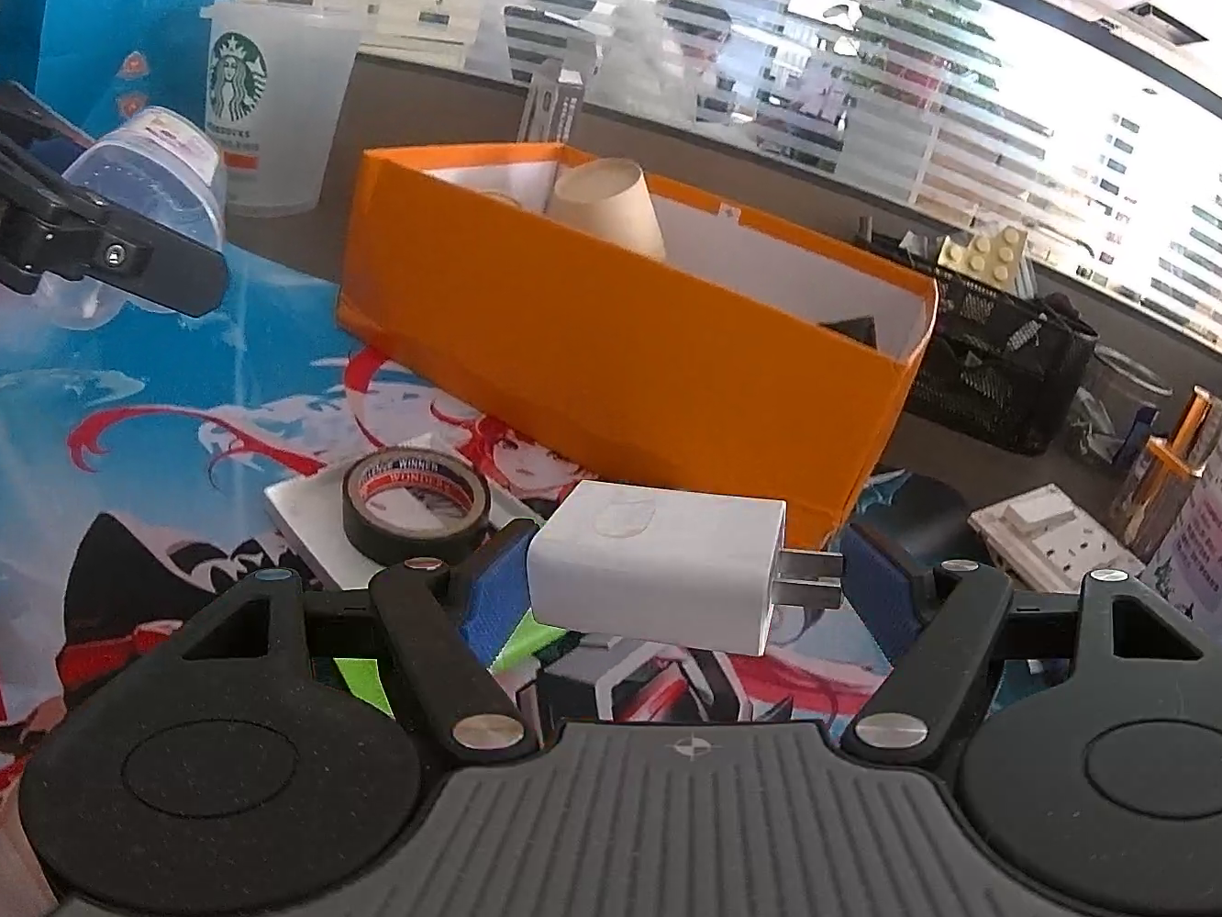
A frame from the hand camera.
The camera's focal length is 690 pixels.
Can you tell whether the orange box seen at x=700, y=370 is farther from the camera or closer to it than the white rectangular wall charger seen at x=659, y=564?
Farther
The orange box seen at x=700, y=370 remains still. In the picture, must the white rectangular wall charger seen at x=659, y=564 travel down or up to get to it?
Up
